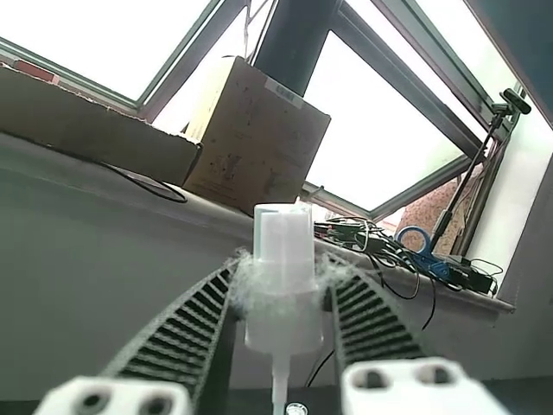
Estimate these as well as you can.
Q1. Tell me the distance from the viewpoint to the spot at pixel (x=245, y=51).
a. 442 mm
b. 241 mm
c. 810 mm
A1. c

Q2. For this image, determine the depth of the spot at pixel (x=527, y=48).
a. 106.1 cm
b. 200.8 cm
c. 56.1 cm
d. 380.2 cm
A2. a

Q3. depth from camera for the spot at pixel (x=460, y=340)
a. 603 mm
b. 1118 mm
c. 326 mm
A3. b

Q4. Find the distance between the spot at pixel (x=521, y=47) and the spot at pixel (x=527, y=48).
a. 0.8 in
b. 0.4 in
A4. a

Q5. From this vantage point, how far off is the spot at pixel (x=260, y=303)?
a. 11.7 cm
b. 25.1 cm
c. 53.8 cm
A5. a

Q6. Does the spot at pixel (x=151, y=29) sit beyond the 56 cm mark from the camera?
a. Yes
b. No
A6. a

